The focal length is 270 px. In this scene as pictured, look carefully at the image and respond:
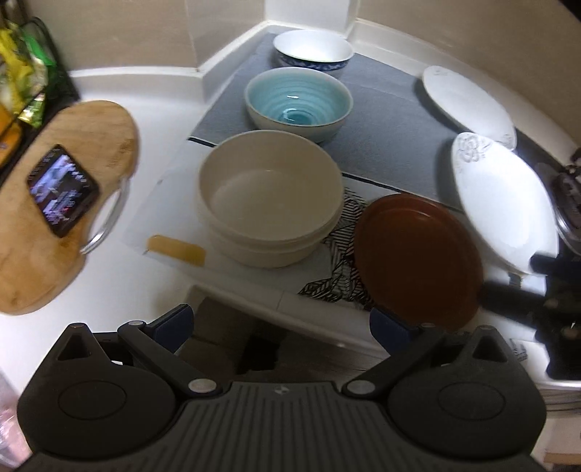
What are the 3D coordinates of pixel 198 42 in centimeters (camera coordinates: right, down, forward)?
(-10.8, -24.2, 25.3)

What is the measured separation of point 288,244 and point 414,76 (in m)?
0.420

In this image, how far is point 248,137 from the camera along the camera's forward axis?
224 mm

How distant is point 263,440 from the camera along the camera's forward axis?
0.041m

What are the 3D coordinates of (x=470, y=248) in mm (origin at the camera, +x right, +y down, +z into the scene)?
(197, 12, 234)

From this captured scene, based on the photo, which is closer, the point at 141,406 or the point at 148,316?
the point at 141,406

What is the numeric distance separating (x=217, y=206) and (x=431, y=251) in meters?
0.213

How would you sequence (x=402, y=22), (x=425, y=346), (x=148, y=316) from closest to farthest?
(x=425, y=346)
(x=148, y=316)
(x=402, y=22)

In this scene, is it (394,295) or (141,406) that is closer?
(141,406)

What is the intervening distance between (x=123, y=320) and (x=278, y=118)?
277 millimetres

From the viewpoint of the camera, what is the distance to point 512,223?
26.2 centimetres

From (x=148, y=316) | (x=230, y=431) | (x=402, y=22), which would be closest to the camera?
(x=230, y=431)

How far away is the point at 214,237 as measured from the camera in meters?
0.216

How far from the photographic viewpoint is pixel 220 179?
23.8 cm

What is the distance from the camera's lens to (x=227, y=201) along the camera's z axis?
9.63 inches

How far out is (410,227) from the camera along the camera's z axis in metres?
0.248

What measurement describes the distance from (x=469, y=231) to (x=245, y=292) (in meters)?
0.254

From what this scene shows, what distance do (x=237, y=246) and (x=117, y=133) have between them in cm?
24.2

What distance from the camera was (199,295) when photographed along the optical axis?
21.7 cm

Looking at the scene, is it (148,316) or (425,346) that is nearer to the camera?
(425,346)

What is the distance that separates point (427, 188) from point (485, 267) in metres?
0.114

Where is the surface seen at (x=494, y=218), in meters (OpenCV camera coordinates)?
(0.266, -0.024, 0.262)

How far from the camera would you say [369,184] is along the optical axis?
270 millimetres
